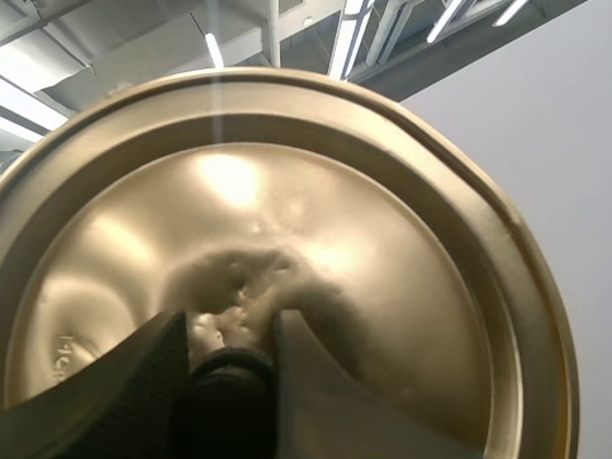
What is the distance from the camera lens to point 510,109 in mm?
329

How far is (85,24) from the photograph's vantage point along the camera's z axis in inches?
18.46

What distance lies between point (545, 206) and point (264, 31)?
38.1 cm

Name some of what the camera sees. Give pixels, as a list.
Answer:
- lid (401, 285)

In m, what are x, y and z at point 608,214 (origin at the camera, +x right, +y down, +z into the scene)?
(0.194, -0.010, 0.322)

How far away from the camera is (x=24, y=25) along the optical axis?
0.45 metres

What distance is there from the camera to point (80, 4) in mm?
448

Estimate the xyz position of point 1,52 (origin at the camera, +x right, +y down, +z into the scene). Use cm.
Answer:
(-30.1, -17.5, 46.4)

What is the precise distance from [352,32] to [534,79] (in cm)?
23.9

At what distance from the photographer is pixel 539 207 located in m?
0.33

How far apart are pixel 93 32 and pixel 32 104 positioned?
10.2 centimetres

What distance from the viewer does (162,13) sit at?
0.49 metres

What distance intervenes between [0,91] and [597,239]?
52.1cm

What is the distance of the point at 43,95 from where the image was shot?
0.52m

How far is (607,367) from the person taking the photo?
1.072ft
